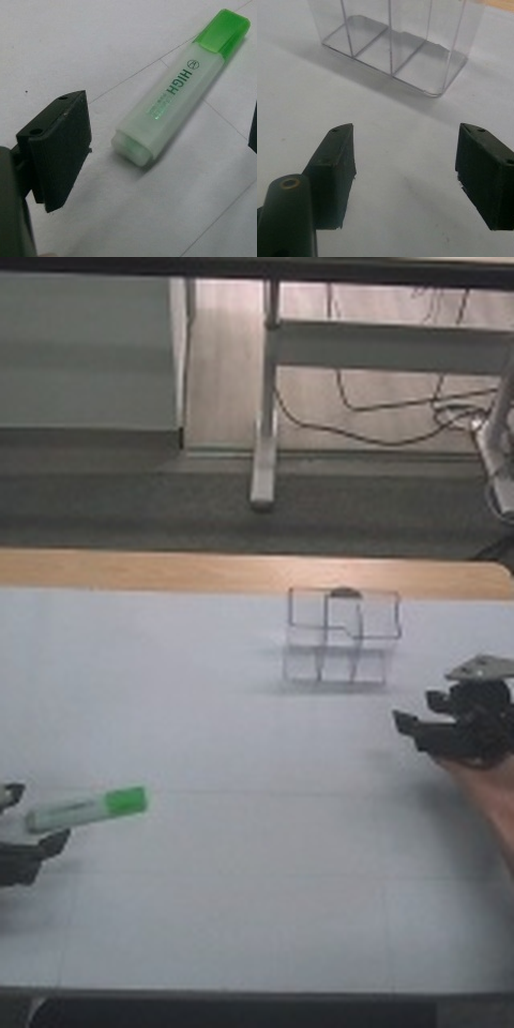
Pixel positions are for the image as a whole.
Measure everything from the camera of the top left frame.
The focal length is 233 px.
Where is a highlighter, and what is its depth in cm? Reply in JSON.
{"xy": [180, 89], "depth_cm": 12.5}
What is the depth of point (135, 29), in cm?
16.5
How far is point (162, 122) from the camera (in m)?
0.116
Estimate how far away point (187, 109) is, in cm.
12.6
